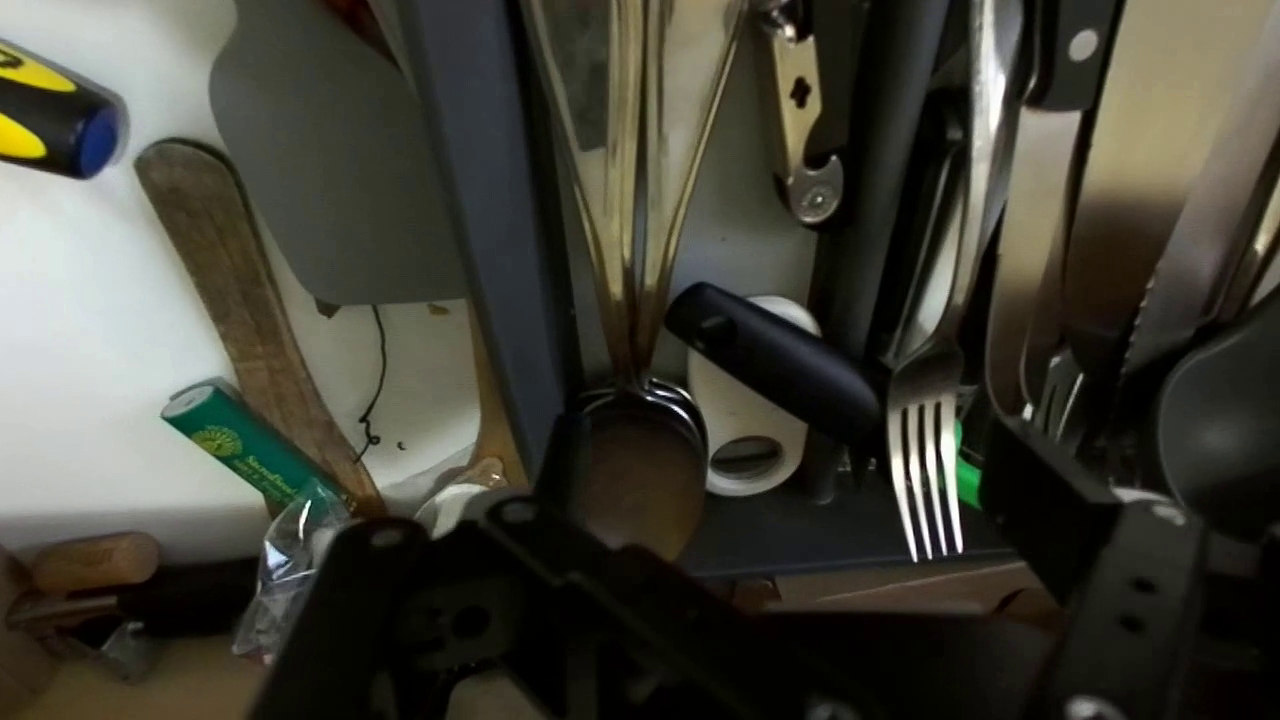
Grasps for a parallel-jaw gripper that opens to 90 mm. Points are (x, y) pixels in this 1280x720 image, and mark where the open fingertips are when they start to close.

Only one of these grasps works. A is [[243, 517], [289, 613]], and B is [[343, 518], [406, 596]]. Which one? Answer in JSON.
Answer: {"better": "A", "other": "misses"}

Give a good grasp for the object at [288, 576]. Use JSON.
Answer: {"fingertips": [[211, 508], [341, 615]]}

